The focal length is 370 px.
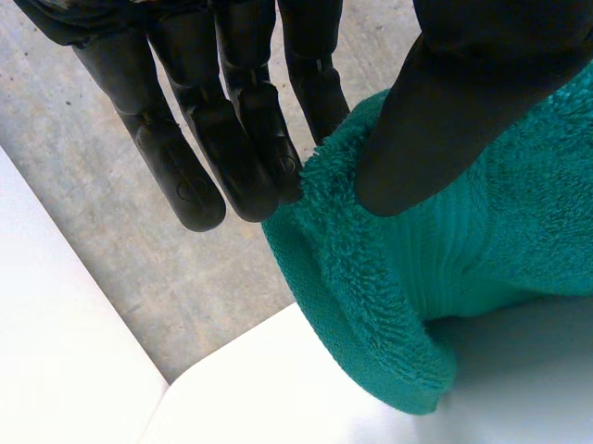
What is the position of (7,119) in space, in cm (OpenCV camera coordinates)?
(-45.4, -16.6, 56.6)

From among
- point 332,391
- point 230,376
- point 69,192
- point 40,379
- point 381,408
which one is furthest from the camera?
point 69,192

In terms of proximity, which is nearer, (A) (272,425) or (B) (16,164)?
(A) (272,425)

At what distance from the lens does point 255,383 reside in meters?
0.430

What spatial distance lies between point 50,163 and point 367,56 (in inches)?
21.33

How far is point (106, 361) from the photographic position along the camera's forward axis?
507 mm

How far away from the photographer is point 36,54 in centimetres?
55.8

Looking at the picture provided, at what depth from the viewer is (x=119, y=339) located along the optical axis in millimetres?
564

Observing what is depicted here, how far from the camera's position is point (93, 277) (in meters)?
0.598

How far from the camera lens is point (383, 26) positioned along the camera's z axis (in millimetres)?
594

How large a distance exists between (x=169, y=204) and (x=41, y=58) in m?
0.295

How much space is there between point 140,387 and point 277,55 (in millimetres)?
557

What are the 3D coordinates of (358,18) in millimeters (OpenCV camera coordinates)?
(99, -338, 590)

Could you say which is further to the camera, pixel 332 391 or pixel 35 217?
pixel 35 217

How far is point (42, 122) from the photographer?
57.0 centimetres

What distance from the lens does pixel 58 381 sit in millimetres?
420

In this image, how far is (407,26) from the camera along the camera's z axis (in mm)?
597

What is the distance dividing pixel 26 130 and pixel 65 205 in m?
0.130

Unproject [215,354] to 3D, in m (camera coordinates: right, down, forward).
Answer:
(-0.138, 0.219, 0.611)

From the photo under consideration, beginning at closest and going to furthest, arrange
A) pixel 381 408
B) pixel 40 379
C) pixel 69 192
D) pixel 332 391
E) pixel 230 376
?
pixel 381 408 < pixel 332 391 < pixel 40 379 < pixel 230 376 < pixel 69 192

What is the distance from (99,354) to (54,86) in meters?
0.418

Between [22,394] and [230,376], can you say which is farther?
[230,376]

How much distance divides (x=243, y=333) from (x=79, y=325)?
249 mm
